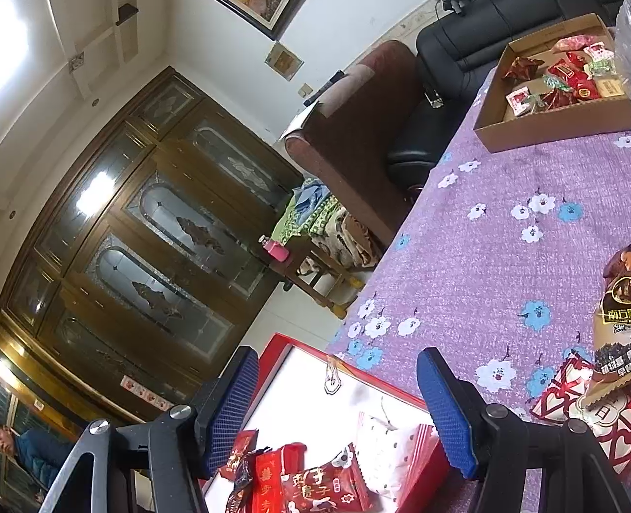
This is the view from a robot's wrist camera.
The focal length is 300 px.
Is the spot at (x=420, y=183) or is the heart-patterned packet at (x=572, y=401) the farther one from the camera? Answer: spot at (x=420, y=183)
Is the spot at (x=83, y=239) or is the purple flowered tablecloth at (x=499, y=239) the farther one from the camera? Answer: spot at (x=83, y=239)
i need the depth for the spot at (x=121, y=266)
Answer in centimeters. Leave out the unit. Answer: 241.2
